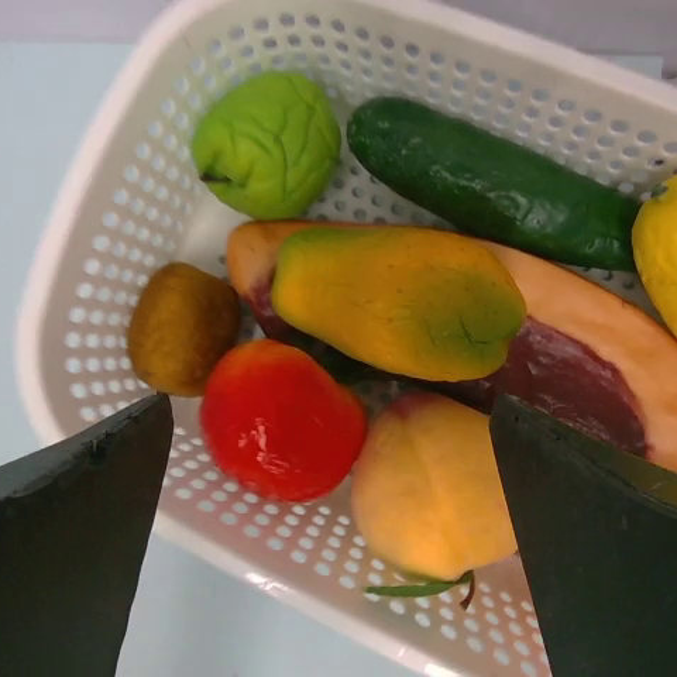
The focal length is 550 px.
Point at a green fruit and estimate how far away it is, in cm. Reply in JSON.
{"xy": [268, 141], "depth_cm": 25.5}
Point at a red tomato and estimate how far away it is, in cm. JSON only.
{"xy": [279, 419], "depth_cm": 24.9}
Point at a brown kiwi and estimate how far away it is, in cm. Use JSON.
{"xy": [181, 327], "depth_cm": 27.9}
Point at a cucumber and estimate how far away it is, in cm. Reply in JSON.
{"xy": [491, 181], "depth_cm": 24.9}
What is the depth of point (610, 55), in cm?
28.8
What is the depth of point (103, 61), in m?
0.339
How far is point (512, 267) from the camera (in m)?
0.251
